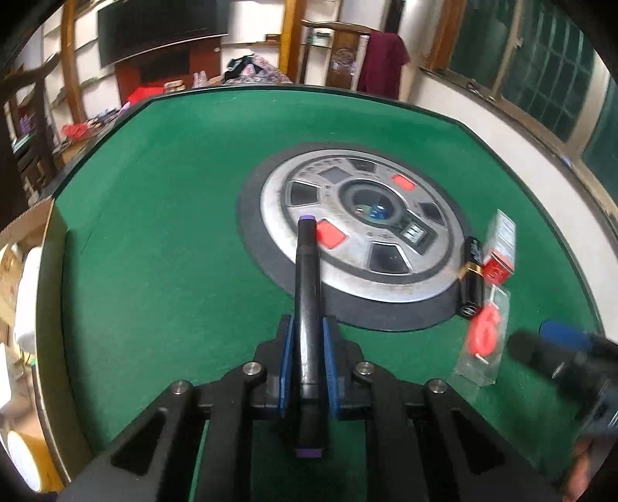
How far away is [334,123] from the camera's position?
337 mm

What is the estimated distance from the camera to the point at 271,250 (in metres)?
0.173

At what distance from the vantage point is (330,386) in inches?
2.99

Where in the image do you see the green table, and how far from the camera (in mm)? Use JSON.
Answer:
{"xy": [155, 232], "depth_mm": 171}

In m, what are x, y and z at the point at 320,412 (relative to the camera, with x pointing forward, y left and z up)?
(0.091, -0.005, -0.068)

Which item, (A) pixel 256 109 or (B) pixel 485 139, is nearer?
(A) pixel 256 109

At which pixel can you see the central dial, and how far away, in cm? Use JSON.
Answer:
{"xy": [359, 228], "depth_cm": 19.6}

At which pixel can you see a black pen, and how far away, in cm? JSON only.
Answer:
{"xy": [307, 294], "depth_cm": 12.9}

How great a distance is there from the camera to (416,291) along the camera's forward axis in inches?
6.48

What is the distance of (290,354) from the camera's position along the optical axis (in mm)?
93

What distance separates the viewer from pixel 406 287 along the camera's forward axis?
6.50 inches

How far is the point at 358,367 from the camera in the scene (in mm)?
79

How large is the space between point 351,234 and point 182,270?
134 millimetres

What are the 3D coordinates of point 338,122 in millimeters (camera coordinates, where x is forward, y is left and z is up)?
(344, -51, 227)

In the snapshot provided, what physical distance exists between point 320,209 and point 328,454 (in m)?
0.185

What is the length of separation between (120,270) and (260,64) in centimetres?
174.2

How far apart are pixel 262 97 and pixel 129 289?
0.437 m

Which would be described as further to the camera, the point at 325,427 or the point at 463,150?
the point at 463,150

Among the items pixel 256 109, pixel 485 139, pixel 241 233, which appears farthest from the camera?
pixel 485 139

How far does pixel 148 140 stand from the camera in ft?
0.885
